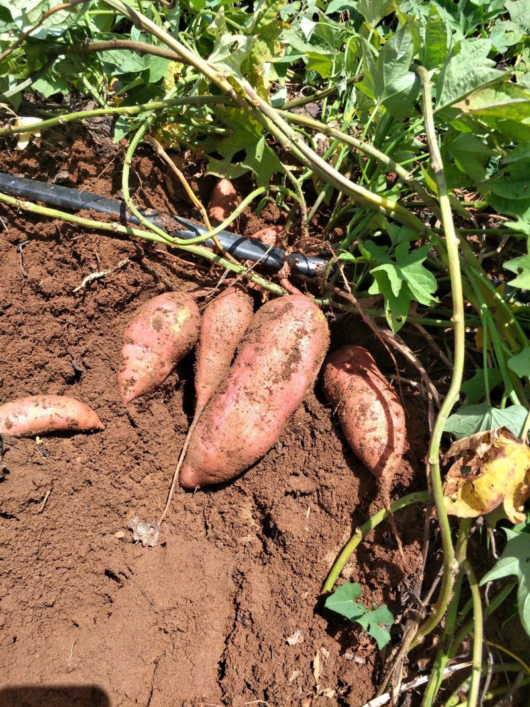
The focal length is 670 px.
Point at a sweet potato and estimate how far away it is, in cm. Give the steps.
Position in the image: (215, 357)
Endpoints: (160, 525), (236, 289)
Apparent size = sqrt((236 - 160)**2 + (525 - 289)**2) = 248 px
Real size ~ 23.4 cm
Distance = focal length * real size / apparent size = 670 * 23.4 / 248 = 63.2 cm
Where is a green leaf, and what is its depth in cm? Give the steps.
Position in the image: (396, 74)
Endpoints: (395, 116), (399, 30)
Apparent size = sqrt((399 - 395)**2 + (116 - 30)**2) = 86 px
Real size ~ 6.5 cm
Distance = focal length * real size / apparent size = 670 * 6.5 / 86 = 50.6 cm
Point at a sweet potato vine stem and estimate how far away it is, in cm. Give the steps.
Position in the image: (457, 362)
Endpoints: (419, 65), (436, 625)
Apparent size = sqrt((436 - 419)**2 + (625 - 65)**2) = 560 px
Real size ~ 39.8 cm
Distance = focal length * real size / apparent size = 670 * 39.8 / 560 = 47.6 cm
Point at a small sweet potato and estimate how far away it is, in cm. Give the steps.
Position in the image: (258, 391)
Endpoints: (195, 487), (313, 303)
Apparent size = sqrt((313 - 195)**2 + (487 - 303)**2) = 219 px
Real size ~ 19.8 cm
Distance = focal length * real size / apparent size = 670 * 19.8 / 219 = 60.6 cm
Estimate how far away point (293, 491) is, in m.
0.613
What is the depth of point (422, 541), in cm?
58.6
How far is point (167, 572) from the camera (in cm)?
59.8
